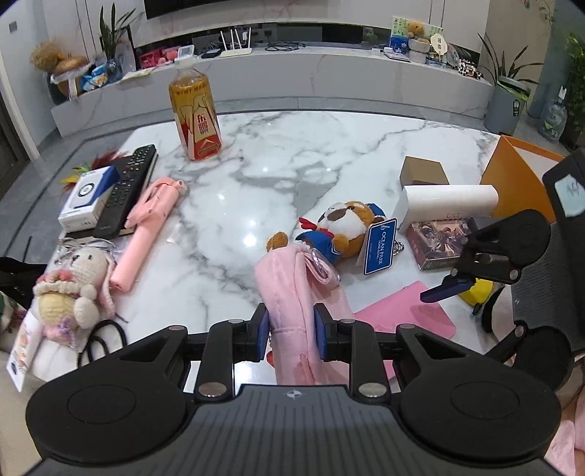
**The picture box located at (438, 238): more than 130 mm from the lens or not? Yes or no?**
yes

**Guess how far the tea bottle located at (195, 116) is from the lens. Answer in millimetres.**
That's 345 mm.

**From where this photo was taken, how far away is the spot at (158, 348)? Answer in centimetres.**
8.2 cm, roughly.

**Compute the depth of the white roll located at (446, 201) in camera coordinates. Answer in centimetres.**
Approximately 27.4 cm.

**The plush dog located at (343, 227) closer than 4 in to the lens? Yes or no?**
no

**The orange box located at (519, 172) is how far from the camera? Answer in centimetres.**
Approximately 25.1 cm.

